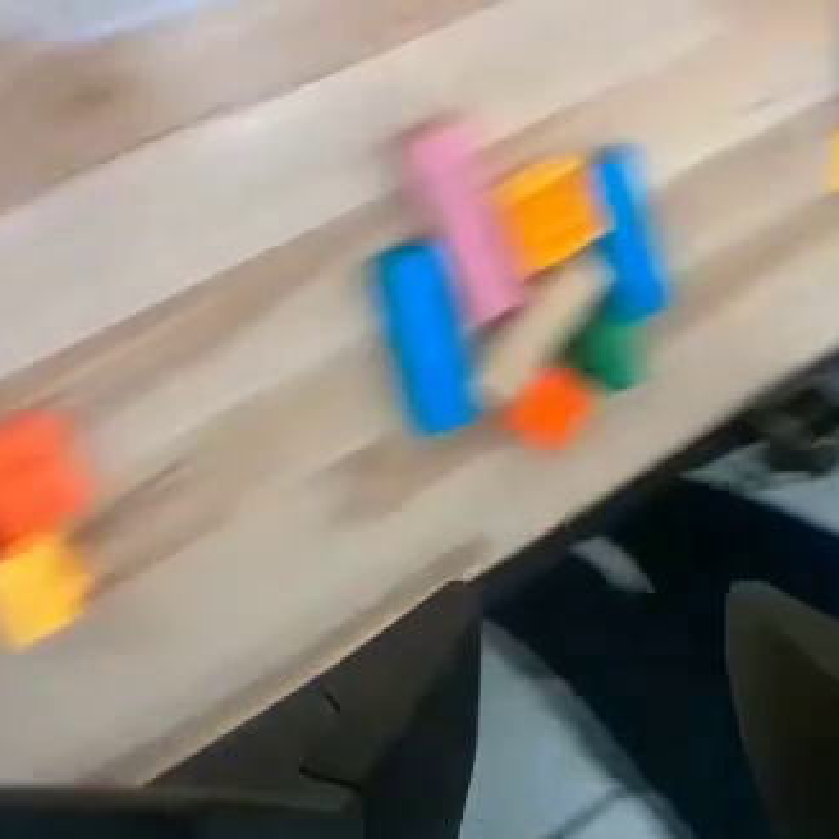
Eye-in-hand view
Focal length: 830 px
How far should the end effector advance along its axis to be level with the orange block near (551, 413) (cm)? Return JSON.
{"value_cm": 25.1}
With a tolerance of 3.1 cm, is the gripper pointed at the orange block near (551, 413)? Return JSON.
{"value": false}
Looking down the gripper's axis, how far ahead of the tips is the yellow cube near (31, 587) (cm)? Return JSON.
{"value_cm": 14.5}
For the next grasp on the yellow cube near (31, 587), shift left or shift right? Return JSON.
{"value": "left"}
